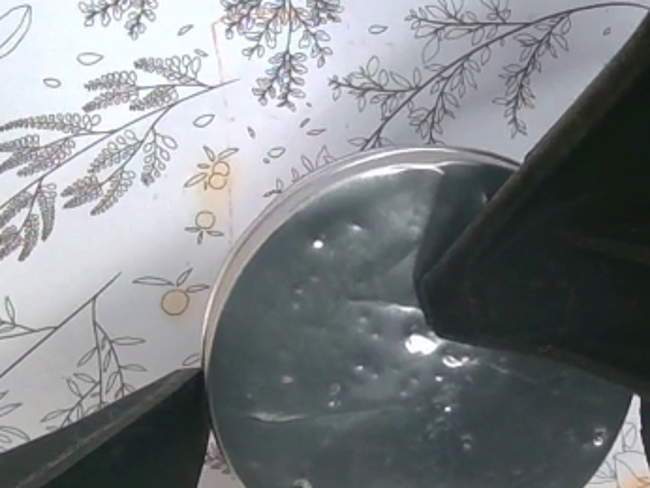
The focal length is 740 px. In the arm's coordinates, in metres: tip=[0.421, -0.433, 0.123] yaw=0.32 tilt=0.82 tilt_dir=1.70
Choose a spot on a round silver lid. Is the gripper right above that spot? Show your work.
Round silver lid: pixel (393, 443)
Going straight down, the gripper lands at: (423, 390)
Offset right in the picture ≈ -0.008 m
Offset up in the picture ≈ -0.008 m
Picture right, in the arm's axes = (cos(yaw), sin(yaw)) = (cos(0.32), sin(0.32)) = (0.949, 0.315)
Picture up, in the arm's axes = (-sin(yaw), cos(yaw)) = (-0.315, 0.949)
Move = offset right * picture right + offset up * picture up = -0.008 * (0.949, 0.315) + (-0.008) * (-0.315, 0.949) = (-0.005, -0.010) m
Target = tip + move = (0.421, -0.433) + (-0.005, -0.010) = (0.416, -0.443) m
Length of the move = sqrt((-0.005)^2 + (-0.010)^2) = 0.011 m
Lined up (within 0.02 m)? 0.011 < 0.02, so yes
